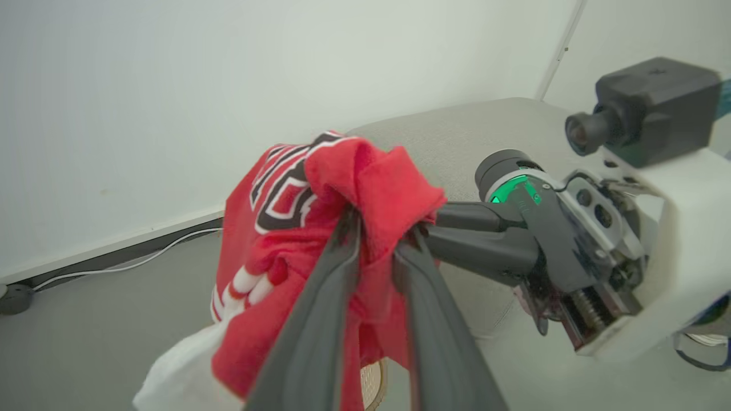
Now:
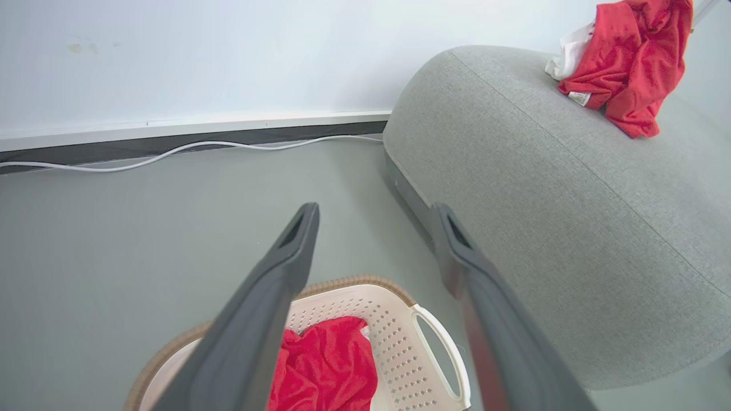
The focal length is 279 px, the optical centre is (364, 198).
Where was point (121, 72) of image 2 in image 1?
[132, 201]
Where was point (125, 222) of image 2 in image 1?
[146, 299]
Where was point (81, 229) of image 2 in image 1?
[117, 309]
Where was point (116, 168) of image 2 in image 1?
[134, 264]
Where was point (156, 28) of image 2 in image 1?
[152, 170]
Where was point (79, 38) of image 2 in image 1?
[105, 187]
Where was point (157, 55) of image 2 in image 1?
[154, 185]
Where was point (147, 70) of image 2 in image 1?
[148, 196]
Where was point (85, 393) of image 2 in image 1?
out of view
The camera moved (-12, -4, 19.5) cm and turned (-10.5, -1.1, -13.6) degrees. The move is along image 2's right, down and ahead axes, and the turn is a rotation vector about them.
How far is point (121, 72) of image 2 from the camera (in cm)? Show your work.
In image 1: (132, 201)
Lens distortion: too large to triangulate
Depth by eye ≈ 35.4 cm
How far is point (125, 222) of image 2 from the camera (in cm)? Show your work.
In image 1: (146, 299)
Lens distortion: too large to triangulate
Depth by eye ≈ 36.3 cm
